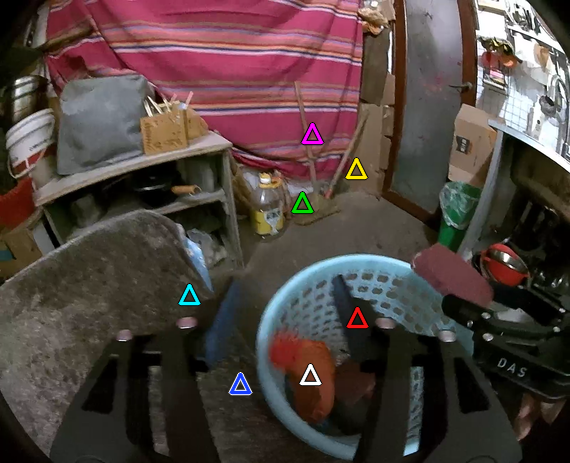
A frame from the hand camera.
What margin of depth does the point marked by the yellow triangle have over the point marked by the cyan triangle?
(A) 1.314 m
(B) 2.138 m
(A)
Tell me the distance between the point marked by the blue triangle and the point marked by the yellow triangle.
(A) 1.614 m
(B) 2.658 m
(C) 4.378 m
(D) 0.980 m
(A)
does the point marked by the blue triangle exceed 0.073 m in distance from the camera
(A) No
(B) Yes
(B)
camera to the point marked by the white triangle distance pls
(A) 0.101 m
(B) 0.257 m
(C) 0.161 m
(B)
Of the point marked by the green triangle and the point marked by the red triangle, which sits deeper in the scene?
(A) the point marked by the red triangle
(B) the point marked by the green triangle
(B)
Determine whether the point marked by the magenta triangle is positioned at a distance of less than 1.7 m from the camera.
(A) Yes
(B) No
(A)
